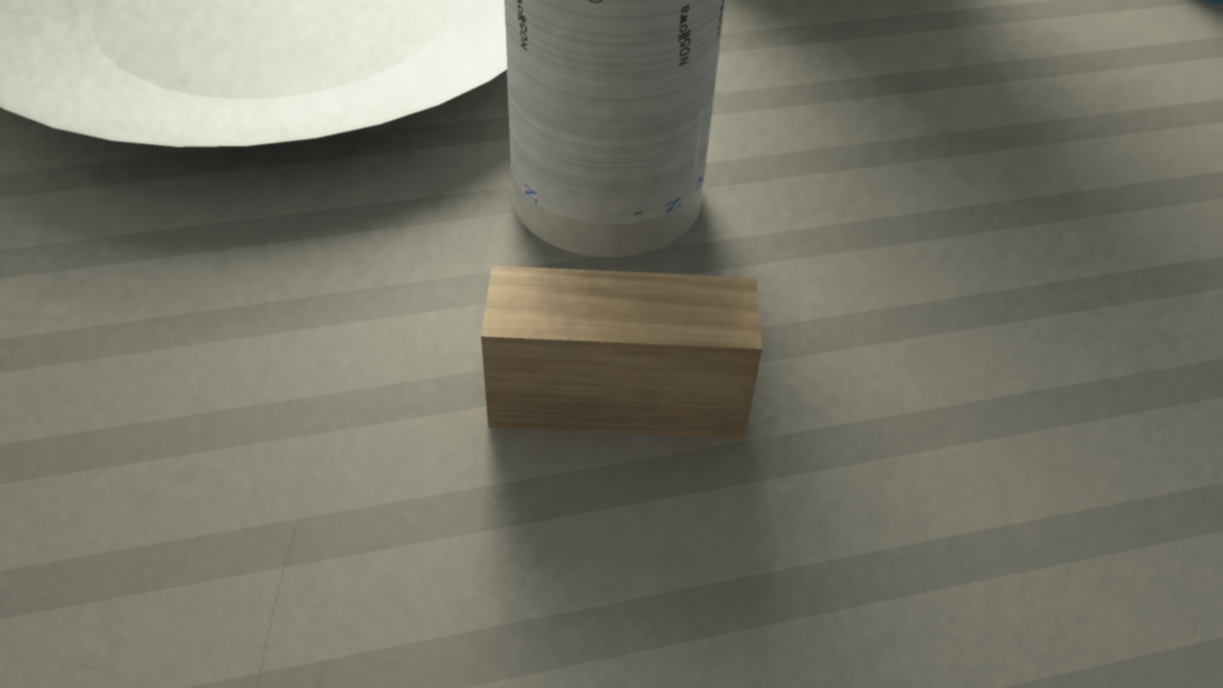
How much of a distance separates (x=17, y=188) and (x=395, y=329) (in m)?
0.160

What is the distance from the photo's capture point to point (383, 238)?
0.384 metres

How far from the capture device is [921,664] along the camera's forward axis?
0.913 ft

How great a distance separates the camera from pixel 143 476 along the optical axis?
0.311m

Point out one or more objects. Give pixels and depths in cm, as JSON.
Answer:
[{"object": "block", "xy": [620, 352], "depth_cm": 30.1}]

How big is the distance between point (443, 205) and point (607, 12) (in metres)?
0.113

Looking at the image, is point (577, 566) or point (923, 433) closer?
point (577, 566)

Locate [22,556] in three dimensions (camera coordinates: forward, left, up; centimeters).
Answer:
(29.2, 15.7, -5.7)

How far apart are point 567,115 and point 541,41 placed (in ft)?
0.081

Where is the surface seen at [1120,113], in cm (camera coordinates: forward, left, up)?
(45.2, -21.0, 9.5)

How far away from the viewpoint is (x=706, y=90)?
1.155 feet

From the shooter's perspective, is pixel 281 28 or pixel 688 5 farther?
pixel 281 28

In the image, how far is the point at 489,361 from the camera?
30.6cm

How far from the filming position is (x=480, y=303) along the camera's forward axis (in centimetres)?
36.3

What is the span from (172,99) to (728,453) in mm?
263

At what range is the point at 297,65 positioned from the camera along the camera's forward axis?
45.0 cm

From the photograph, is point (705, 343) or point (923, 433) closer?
point (705, 343)

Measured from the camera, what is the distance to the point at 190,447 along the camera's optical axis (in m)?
0.319
